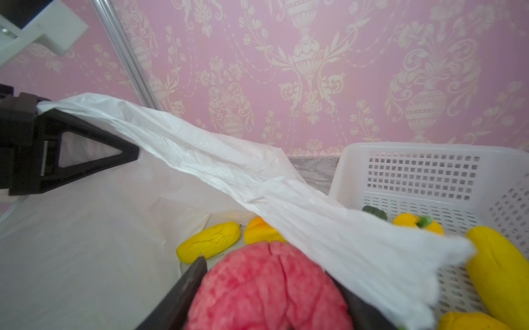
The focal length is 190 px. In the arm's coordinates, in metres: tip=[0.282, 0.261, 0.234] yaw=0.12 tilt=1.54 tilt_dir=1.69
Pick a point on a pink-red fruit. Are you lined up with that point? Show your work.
Pink-red fruit: at (266, 288)
Spot straight below the gripper: (263, 266)
Offset right in the image ≈ 0.006 m
Offset up in the image ≈ -0.023 m
Image right, in the arm's axes = (cos(yaw), sin(yaw)) = (cos(0.12), sin(0.12)) = (0.993, 0.120)
Image up, in the arm's axes = (-sin(yaw), cos(yaw)) = (-0.120, 0.993)
Move = offset right × image right + offset up × image up = 0.006 × (0.993, 0.120) + (-0.023) × (-0.120, 0.993) = (0.009, -0.022) m
Goal = tip + move = (0.282, 0.261) + (0.009, -0.022) = (0.291, 0.239) m
Length of the move = √(0.009² + (-0.022)²) = 0.024 m
Lined up (within 0.02 m)? 0.024 ≥ 0.02, so no
